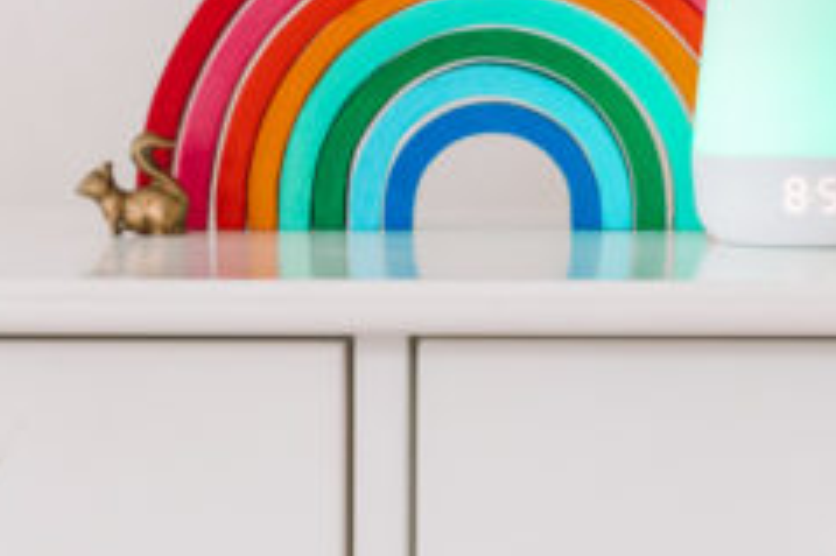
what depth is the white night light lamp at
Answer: 1.48 meters
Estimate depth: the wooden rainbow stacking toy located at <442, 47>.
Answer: 1.64 meters
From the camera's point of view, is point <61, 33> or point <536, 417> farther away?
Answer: Point <61, 33>
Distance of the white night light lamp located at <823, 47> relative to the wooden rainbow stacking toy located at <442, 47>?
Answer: 0.22 meters
